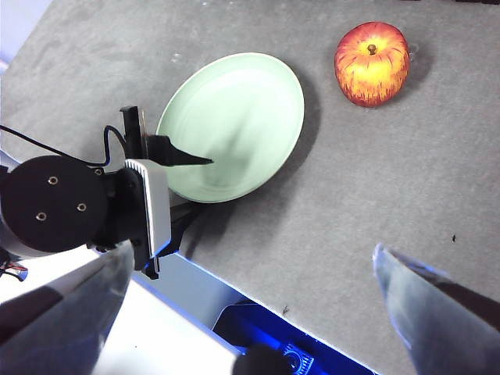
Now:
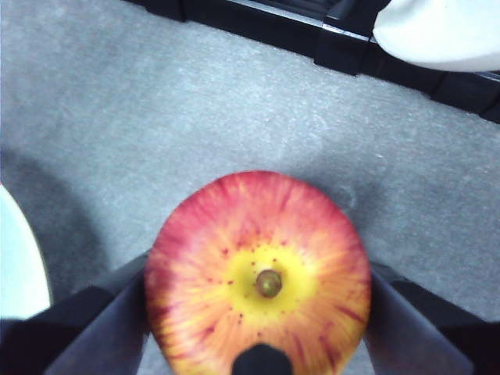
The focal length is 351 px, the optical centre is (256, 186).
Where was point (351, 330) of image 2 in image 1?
[396, 53]
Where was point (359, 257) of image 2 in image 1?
[400, 36]
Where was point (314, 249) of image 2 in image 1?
[387, 35]
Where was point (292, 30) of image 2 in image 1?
out of view
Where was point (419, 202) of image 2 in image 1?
[449, 43]
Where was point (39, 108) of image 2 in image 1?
[280, 43]
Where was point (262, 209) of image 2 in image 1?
[371, 29]
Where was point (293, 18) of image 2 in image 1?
out of view
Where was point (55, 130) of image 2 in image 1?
[287, 49]
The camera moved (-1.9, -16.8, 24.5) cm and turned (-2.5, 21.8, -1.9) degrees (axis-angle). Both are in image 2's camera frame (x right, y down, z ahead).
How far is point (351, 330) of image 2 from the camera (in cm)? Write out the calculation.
In image 1: (396, 53)
Lens distortion: small
With the camera's turn undone = (396, 53) rotated by (2.5, -21.8, 1.9) degrees = (261, 48)
Parallax in y = 48 − 330 = -282 px
Pixels from centre = 48 − 186 = -138 px
Depth = (focal length × move down − pixels from centre × move ahead) / parallax = (351 × (-16.8) − (-138) × 24.5) / (-282) = (-5896.8 − (-3381)) / (-282) = -2515.8 / (-282) = 8.9 cm
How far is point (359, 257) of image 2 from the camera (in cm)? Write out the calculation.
In image 1: (400, 36)
Lens distortion: small
With the camera's turn undone = (400, 36) rotated by (2.5, -21.8, 1.9) degrees = (265, 32)
Parallax in y = 32 − 257 = -225 px
Pixels from centre = 32 − 186 = -154 px
Depth = (focal length × move down − pixels from centre × move ahead) / parallax = (351 × (-16.8) − (-154) × 24.5) / (-225) = (-5896.8 − (-3773)) / (-225) = -2123.8 / (-225) = 9.4 cm
